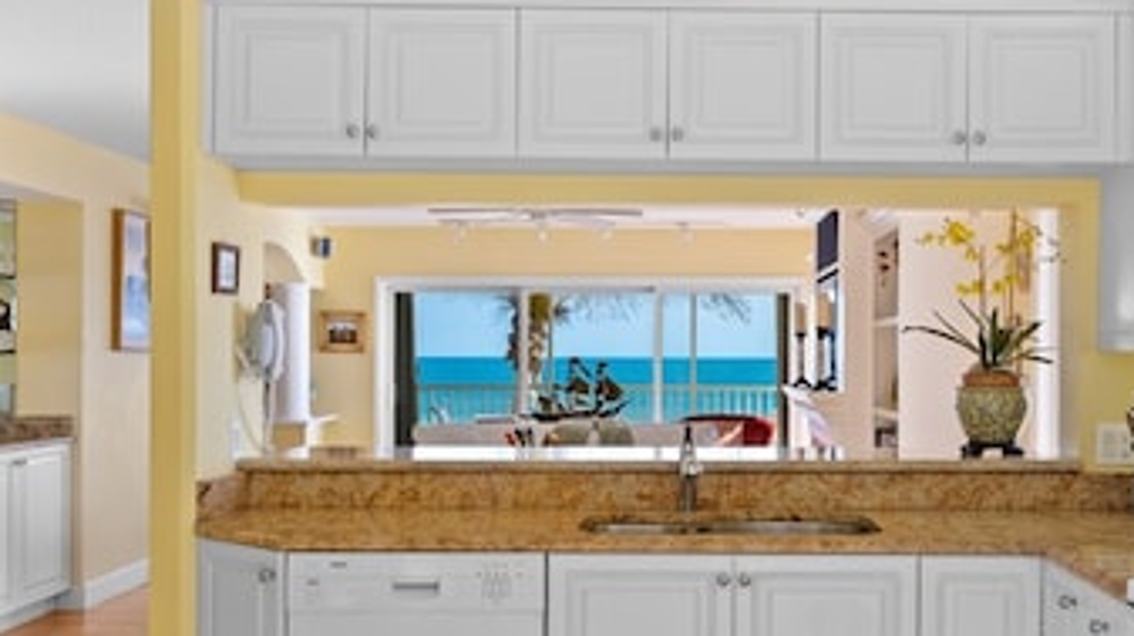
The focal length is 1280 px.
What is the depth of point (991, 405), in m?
3.619
